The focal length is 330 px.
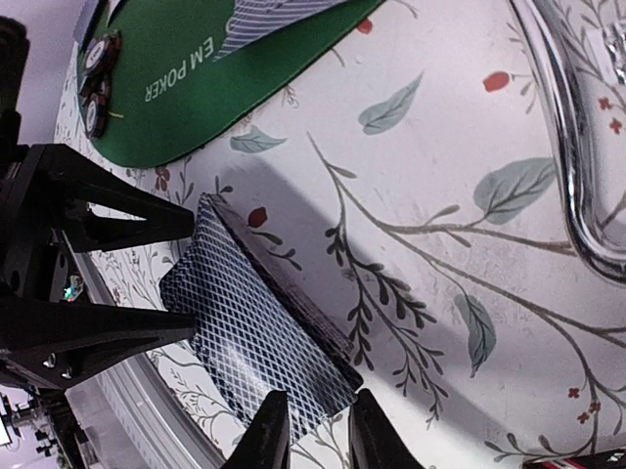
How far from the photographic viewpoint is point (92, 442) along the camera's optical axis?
1.586ft

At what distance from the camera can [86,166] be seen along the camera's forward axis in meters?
0.121

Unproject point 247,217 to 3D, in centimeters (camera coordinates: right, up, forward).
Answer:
(-2.8, 0.6, 13.8)

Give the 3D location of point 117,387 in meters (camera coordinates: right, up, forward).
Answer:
(-0.201, -0.158, 0.275)

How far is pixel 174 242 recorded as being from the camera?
17.4cm

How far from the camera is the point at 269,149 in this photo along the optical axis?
128 millimetres

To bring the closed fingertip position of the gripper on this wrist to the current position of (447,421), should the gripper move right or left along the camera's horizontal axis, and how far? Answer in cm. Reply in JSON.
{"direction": "right", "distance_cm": 4.3}

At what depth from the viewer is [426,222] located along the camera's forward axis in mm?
95

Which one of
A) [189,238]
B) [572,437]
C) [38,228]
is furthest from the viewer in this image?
[189,238]

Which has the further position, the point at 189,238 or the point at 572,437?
the point at 189,238

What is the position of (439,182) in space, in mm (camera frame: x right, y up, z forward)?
(36, 15, 91)

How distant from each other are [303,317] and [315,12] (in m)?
0.101

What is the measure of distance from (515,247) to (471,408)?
54 mm

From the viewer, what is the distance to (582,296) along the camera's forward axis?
69 mm

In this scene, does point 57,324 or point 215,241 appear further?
point 215,241

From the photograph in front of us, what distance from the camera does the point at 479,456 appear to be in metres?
0.087

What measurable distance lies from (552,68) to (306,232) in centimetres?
9.5

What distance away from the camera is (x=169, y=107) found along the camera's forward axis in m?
0.165

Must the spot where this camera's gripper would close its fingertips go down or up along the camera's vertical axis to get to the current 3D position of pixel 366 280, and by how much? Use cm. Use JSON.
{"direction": "up", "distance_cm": 3.6}

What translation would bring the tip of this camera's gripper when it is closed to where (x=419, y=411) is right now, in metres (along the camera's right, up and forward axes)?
(0.035, -0.010, 0.007)

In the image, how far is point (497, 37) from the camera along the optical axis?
75 millimetres

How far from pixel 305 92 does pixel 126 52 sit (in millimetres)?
187

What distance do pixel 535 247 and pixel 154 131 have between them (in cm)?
19.5

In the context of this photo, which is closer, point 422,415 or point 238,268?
point 422,415

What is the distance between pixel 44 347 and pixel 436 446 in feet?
0.454

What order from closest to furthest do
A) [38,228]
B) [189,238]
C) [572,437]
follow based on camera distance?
1. [572,437]
2. [38,228]
3. [189,238]

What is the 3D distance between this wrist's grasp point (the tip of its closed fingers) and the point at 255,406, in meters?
0.033
